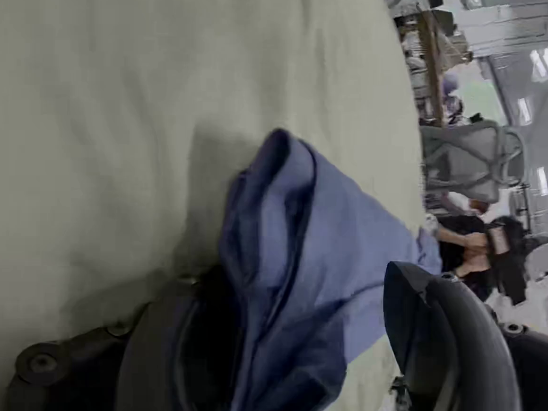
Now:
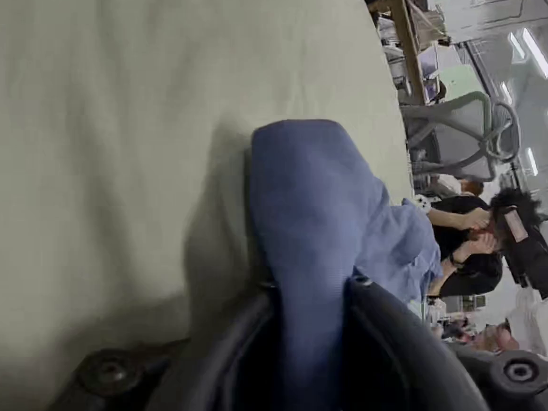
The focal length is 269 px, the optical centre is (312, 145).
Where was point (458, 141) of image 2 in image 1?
[469, 162]
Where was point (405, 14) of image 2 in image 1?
[432, 39]
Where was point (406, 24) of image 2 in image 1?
[432, 48]
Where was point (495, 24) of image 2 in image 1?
[519, 41]
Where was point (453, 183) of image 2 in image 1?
[461, 200]
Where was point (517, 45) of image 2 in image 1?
[539, 63]
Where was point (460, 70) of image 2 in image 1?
[480, 85]
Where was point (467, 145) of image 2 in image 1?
[477, 167]
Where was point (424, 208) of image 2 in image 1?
[432, 226]
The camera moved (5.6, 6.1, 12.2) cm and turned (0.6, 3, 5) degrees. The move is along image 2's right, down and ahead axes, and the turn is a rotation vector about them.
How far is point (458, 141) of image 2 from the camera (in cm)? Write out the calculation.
Same point in image 1: (469, 162)
Lens distortion: too large to triangulate
Estimated depth: about 124.2 cm
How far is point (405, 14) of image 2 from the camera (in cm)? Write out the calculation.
Same point in image 1: (432, 39)
Lens distortion: too large to triangulate
Estimated depth: about 127.5 cm
